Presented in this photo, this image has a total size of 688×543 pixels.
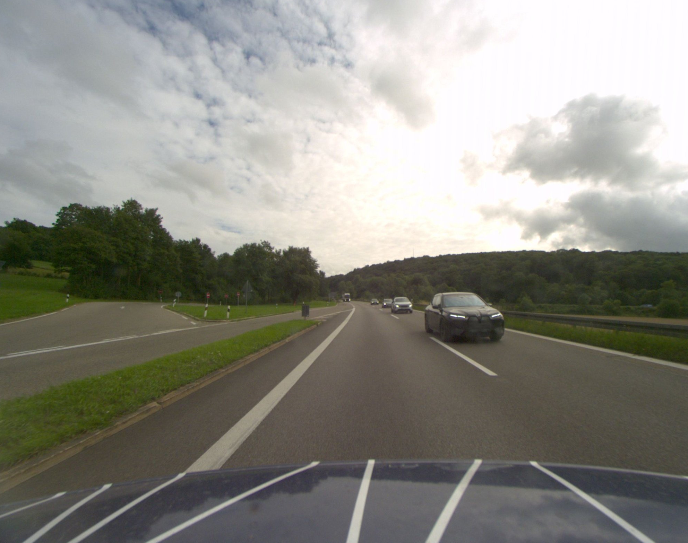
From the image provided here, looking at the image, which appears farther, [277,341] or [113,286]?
[113,286]

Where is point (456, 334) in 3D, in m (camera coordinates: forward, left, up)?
(12.93, -4.89, -2.72)

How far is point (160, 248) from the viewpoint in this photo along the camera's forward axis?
212 feet

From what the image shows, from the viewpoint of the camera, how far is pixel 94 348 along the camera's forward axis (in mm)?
11563

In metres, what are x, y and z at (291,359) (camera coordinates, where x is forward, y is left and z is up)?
(8.88, 1.44, -2.52)

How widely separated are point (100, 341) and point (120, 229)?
53.2 metres

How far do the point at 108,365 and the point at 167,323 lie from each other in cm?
1319

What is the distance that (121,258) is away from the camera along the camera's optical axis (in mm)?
56156

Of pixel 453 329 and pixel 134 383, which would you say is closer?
pixel 134 383

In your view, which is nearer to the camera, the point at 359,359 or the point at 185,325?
the point at 359,359

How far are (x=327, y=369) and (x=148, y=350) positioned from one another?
718cm

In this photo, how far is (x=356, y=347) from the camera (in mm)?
10705

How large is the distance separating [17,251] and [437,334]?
112686 millimetres

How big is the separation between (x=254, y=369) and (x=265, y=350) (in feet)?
6.55

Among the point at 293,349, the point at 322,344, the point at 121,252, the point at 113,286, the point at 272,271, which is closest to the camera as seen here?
the point at 293,349

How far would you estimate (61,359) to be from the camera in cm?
959

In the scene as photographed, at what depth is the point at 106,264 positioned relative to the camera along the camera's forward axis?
191 ft

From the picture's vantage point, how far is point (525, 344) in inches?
384

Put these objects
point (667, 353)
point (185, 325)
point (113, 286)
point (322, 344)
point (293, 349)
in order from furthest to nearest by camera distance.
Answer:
point (113, 286) → point (185, 325) → point (322, 344) → point (293, 349) → point (667, 353)

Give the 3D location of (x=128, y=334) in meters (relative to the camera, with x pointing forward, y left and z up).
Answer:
(15.59, 9.97, -3.04)

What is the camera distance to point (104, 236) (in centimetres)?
5230

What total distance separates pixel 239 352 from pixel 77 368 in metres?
3.77

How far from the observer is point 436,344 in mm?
10405
